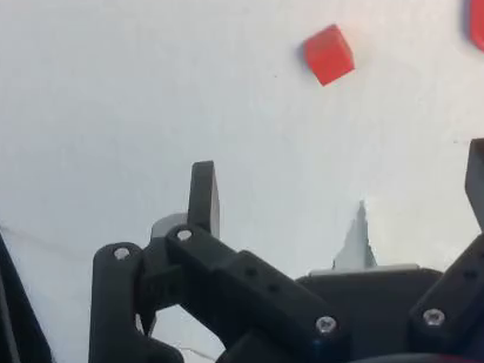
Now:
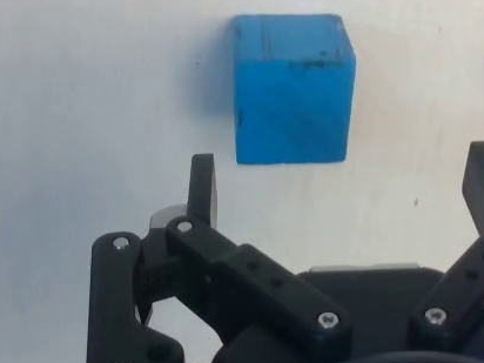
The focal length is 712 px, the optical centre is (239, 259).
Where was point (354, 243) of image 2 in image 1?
out of view
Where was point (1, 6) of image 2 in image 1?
out of view
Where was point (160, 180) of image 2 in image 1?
out of view
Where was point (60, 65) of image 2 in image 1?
out of view
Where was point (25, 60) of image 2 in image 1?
out of view
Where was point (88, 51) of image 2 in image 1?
out of view
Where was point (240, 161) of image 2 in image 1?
out of view
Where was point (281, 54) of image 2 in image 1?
out of view
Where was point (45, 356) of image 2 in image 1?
[15, 63]
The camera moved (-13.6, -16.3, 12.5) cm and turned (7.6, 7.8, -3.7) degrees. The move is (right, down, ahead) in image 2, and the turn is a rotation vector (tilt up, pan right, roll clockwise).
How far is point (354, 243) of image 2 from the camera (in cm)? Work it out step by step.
Match in image 1: out of view, so can't triangulate
Depth by eye ~ 41.4 cm
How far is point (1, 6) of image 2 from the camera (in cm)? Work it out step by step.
Match in image 1: out of view, so can't triangulate
Depth by eye ~ 33.3 cm
